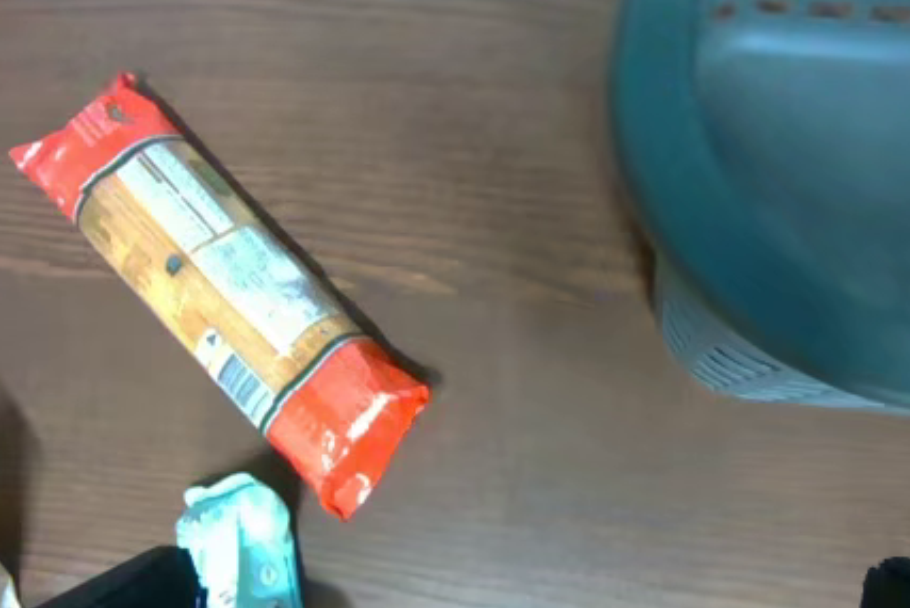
Input: Is the width of the red-ended packet over 6 centimetres? Format: JSON
Output: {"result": true}
Input: Relative to the teal pack, is the red-ended packet up or down in the image? Format: JSON
Output: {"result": "up"}
Input: Which side of the image should the red-ended packet move toward to become horizontally centred? Format: JSON
Output: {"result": "right"}
